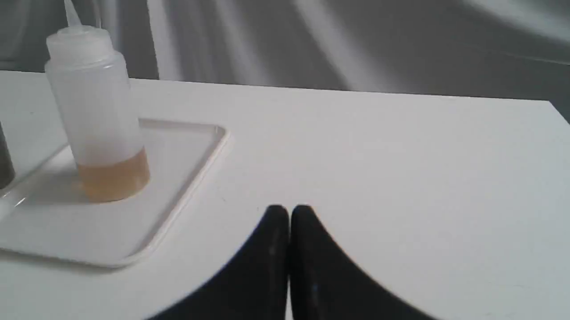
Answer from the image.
- Tell me: the surface at (425,185) or the surface at (97,226), which is nearer the camera?
- Pretty sure it's the surface at (97,226).
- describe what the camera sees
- A squeeze bottle with some amber liquid stands on a shallow tray at the left of a mostly clear table, with dark gripper fingers at the bottom and a grey sheet or curtain behind.
- Range to the surface at (189,202)?
- Maybe 44.1 cm.
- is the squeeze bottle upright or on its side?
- The squeeze bottle is standing upright.
- Which is closer to where the photo was taken from, the tray seen at (186,178) or the point seen at (99,111)?
- The point seen at (99,111) is nearer the lens.
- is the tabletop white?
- Yes, the tabletop is white.
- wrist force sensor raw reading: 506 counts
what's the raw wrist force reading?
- The raw wrist force reading is 506 counts.
